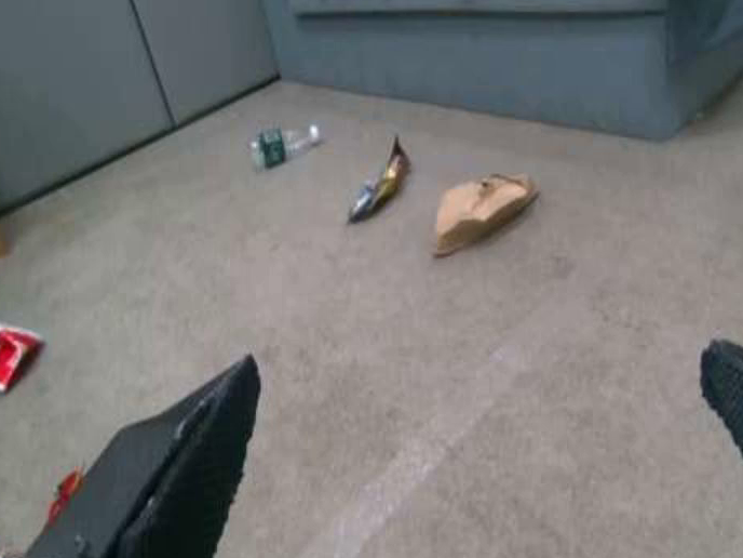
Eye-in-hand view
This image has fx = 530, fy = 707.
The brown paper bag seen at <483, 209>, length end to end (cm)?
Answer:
Approximately 17.2 cm
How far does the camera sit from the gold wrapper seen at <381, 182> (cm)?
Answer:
Approximately 93.9 cm
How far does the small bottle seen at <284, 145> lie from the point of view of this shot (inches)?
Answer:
Approximately 48.9 in
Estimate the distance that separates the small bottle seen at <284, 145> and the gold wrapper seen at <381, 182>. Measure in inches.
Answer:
Approximately 16.6 in
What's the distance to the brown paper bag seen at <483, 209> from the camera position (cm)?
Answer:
Approximately 79.5 cm
